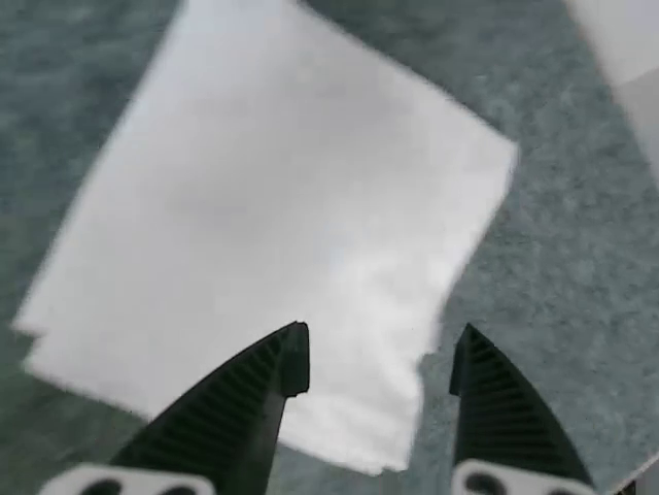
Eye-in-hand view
depth of pixel (x=402, y=454) (m):
0.227
the white shirt near (x=269, y=217) → pixel (x=288, y=347) length (m):
0.093
pixel (x=634, y=281) distance from viewpoint (m):
0.257
real distance pixel (x=402, y=454) to pixel (x=370, y=233) (m):
0.109
